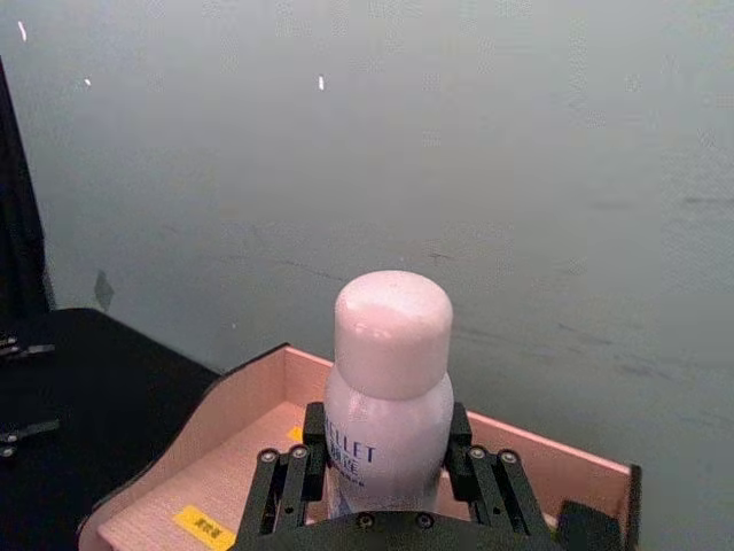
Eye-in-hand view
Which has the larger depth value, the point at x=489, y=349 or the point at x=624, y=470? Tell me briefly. Farther: the point at x=489, y=349
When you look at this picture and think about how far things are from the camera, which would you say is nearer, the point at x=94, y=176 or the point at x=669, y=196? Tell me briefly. The point at x=669, y=196 is nearer.
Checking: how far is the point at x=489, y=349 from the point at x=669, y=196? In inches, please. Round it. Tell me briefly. Close to 7 inches.
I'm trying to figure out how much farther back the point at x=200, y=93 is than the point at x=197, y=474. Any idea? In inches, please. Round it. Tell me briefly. By about 8 inches.
